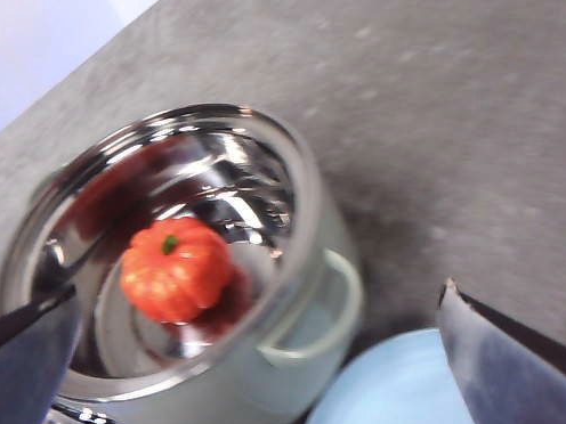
* **jaw tips to the pumpkin at x=177, y=260 forward along the gripper's axis:** 21.0 centimetres.
* **the blue plate at x=393, y=416 lateral displacement relative to the gripper:** Right by 8.9 centimetres.
* **tool tip to the blue plate at x=393, y=416 along axis:** 15.6 centimetres.
* **the pumpkin at x=177, y=260 lateral side relative to the gripper:** Left.
